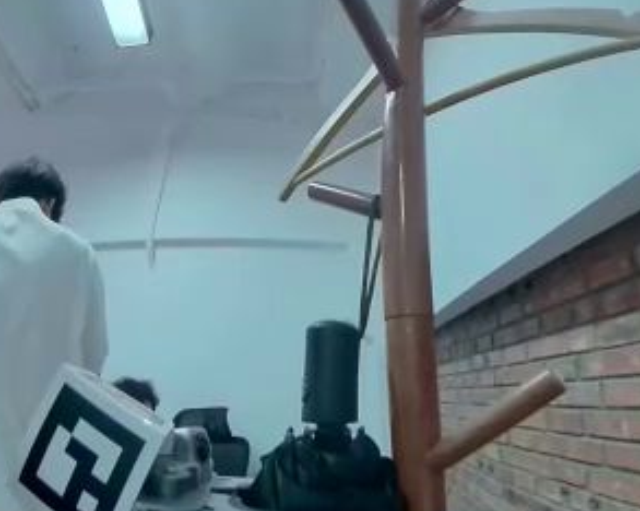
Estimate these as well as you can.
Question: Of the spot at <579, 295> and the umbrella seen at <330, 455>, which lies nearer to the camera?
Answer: the umbrella seen at <330, 455>

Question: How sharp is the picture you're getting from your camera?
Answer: It's rather soft and slightly blurry, with little fine detail.

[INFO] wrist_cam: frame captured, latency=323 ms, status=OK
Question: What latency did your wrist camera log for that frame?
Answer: 323 ms

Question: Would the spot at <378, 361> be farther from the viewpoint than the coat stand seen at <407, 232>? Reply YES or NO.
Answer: YES

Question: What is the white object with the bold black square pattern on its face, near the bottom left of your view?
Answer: It's a white box or cube with a black fiducial-style marker on it.

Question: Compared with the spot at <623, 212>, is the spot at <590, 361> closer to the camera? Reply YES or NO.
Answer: NO

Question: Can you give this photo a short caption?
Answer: Coat stand in a brick-walled office

